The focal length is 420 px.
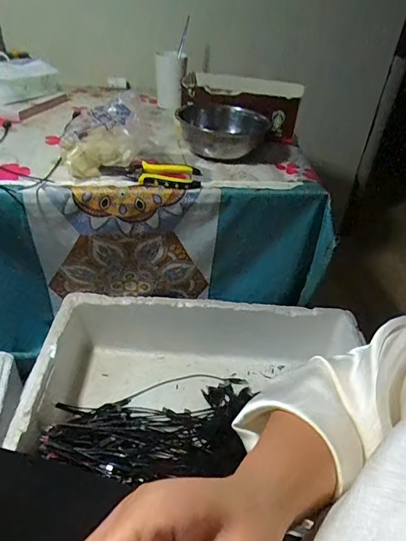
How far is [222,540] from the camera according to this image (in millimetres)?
178

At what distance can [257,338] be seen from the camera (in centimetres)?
87.0

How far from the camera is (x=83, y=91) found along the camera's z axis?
1.015 meters

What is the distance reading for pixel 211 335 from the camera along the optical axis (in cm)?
86.6

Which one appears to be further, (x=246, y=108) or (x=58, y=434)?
(x=246, y=108)

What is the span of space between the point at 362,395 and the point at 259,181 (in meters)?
0.490

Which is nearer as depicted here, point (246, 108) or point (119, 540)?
point (119, 540)

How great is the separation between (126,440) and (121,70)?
871mm

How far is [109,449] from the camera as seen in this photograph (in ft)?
2.067

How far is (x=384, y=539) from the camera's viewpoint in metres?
0.208

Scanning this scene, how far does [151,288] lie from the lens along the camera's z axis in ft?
2.721

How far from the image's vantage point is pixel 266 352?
894 mm

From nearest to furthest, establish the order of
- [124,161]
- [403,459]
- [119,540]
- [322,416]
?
1. [119,540]
2. [403,459]
3. [322,416]
4. [124,161]

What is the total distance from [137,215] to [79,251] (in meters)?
0.133

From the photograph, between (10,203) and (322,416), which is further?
(10,203)

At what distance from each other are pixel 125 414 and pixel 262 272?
36.5 centimetres

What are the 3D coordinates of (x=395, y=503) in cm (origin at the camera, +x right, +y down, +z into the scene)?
(9.9, 12.0, 21.5)

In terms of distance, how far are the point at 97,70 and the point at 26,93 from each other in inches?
10.96

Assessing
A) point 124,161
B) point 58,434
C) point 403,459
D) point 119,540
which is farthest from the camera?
point 124,161

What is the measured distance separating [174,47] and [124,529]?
3.063ft

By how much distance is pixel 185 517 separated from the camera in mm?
178

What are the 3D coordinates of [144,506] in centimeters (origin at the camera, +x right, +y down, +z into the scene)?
(-2.5, 10.1, 17.8)

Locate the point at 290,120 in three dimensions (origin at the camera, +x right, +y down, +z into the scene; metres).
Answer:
(0.183, -0.315, 0.875)
